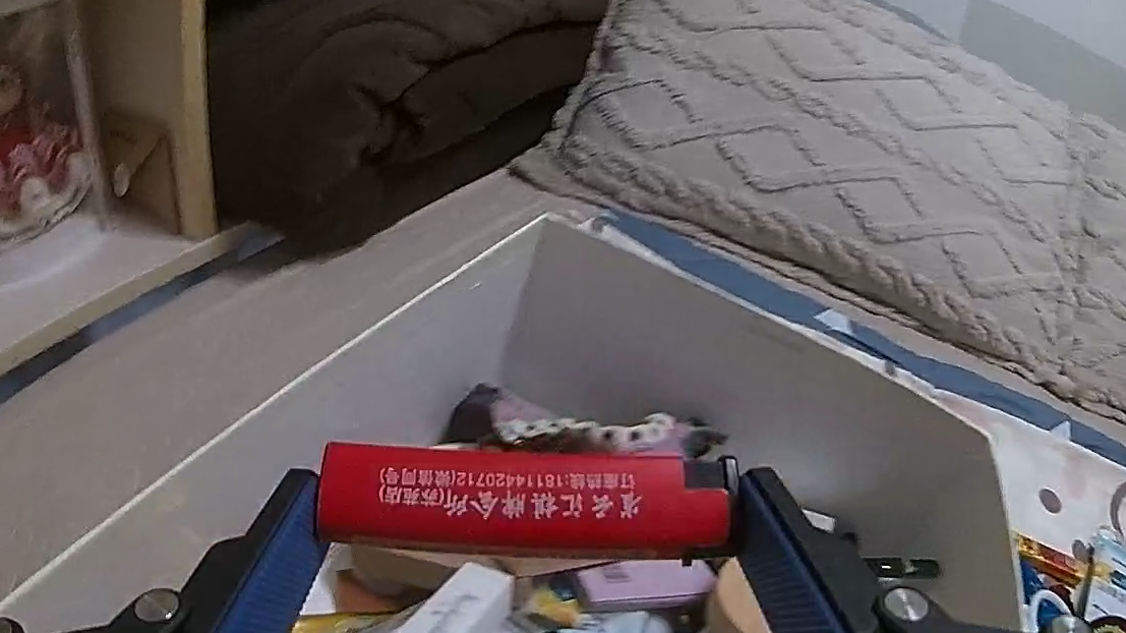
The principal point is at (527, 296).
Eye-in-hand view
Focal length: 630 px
Query: What translation vector, in inches, points from the camera to the red lighter? Axes: x right, y down, z forward.
Result: (-0.1, 1.2, 4.1)
